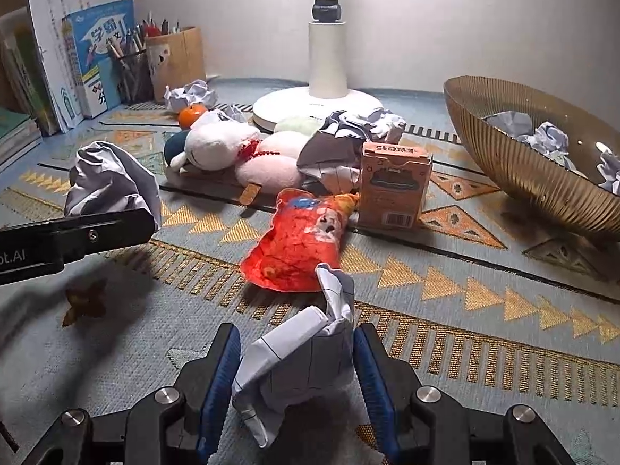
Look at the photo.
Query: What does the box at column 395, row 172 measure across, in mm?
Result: roughly 41 millimeters
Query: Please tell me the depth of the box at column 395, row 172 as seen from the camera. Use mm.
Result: roughly 186 millimeters
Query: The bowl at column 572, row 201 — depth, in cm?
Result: roughly 15.3 centimeters
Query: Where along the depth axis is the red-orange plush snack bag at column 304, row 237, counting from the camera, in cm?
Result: roughly 17.9 centimeters
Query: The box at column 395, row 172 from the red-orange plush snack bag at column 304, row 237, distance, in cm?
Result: roughly 6.8 centimeters
